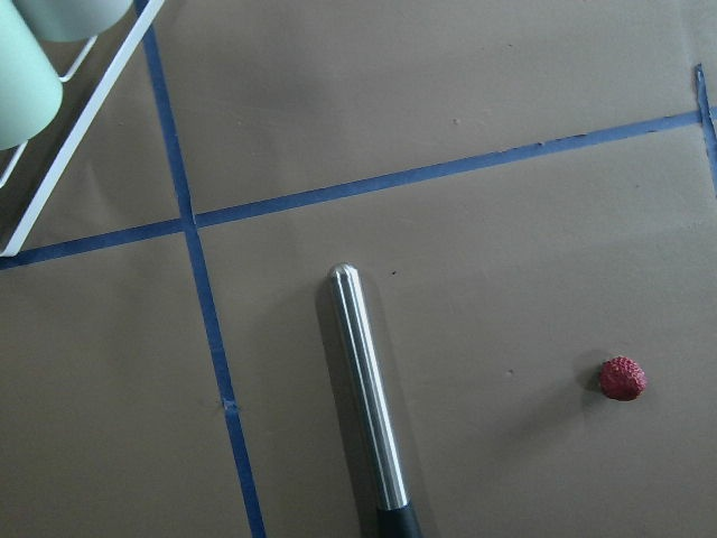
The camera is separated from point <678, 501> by 39.7 centimetres.
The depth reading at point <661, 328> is 39.8 centimetres.
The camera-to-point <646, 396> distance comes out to 39.6 centimetres.
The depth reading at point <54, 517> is 35.9 centimetres.
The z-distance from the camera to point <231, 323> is 37.1 centimetres.
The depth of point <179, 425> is 36.7 centimetres.
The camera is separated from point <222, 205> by 37.1 centimetres.
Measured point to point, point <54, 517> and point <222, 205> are 24.6 centimetres apart.
